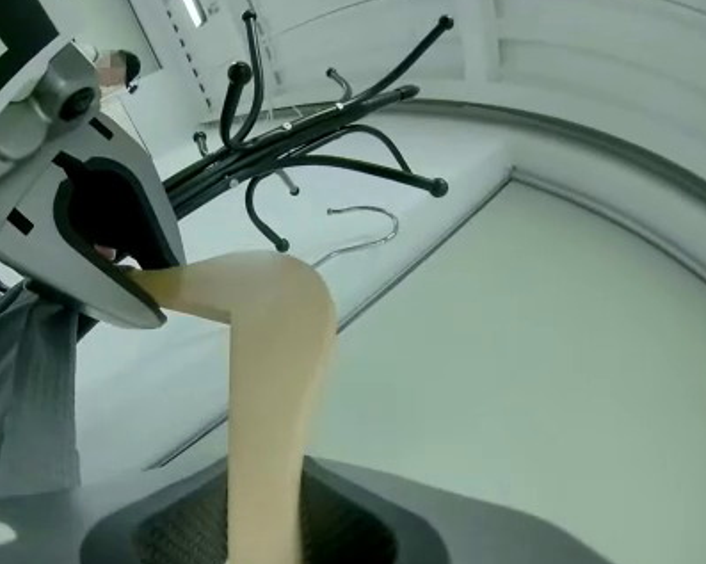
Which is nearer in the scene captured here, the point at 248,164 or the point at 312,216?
the point at 248,164

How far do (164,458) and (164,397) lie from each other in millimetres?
175

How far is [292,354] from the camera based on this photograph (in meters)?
0.100

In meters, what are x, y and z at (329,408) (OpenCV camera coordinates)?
(-0.039, 0.257, 0.513)

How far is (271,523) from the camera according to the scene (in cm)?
6.2

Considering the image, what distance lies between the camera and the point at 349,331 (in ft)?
2.154

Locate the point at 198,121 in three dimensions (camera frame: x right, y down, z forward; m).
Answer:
(-2.205, -2.584, 3.477)

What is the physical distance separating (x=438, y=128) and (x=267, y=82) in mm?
1919

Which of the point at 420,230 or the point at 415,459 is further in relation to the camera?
the point at 420,230

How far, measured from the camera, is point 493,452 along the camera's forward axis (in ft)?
1.391

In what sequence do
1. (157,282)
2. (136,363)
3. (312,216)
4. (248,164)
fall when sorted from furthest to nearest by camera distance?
(312,216)
(136,363)
(248,164)
(157,282)

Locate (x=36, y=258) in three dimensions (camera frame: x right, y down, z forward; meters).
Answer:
(-0.119, -0.015, 0.060)

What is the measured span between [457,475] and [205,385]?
534mm

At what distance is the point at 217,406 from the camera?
0.517m

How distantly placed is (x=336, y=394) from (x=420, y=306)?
0.307m

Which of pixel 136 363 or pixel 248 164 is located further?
pixel 136 363

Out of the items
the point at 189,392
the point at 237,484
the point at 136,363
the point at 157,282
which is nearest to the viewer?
the point at 237,484

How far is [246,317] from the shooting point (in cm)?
10.8

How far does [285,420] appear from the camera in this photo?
0.281 feet

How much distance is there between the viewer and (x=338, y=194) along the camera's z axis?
2.722ft

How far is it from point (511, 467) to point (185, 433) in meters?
0.677

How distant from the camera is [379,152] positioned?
3.674 ft

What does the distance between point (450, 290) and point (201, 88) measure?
4.534 meters
